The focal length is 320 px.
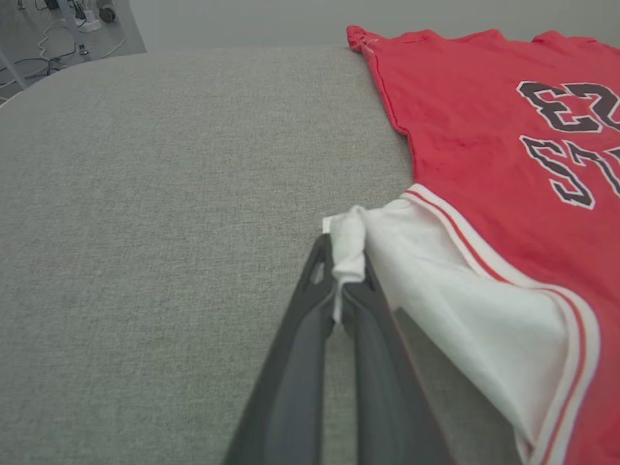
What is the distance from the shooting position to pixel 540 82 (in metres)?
0.28

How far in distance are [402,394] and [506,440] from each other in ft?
0.36

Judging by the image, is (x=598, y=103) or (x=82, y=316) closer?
(x=82, y=316)

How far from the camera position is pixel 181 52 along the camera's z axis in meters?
0.37

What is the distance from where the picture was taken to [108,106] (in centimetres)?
28.7

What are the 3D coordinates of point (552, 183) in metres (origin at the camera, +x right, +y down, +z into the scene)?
(0.158, -0.032, 0.193)

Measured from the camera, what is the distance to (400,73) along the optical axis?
28.7 cm

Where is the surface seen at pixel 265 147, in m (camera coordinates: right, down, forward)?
(-0.033, -0.063, 0.230)

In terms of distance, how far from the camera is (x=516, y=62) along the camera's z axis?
312 millimetres

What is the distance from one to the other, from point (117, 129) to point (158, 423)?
0.23 meters

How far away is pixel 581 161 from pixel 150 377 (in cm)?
29.3

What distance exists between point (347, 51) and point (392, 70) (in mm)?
88

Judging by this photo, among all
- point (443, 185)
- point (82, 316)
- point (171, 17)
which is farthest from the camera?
point (171, 17)

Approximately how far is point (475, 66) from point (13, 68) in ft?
4.66

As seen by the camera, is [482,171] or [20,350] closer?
[20,350]

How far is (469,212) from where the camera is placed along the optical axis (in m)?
0.18

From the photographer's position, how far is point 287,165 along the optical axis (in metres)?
0.22

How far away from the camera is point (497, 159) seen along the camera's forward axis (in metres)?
0.21

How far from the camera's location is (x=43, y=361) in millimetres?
151

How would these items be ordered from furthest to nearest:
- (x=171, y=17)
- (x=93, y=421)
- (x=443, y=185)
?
(x=171, y=17), (x=443, y=185), (x=93, y=421)

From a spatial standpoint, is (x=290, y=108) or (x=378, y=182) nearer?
(x=378, y=182)

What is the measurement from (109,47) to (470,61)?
1604 millimetres

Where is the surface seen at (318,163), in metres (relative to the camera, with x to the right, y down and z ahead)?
(0.006, -0.048, 0.217)
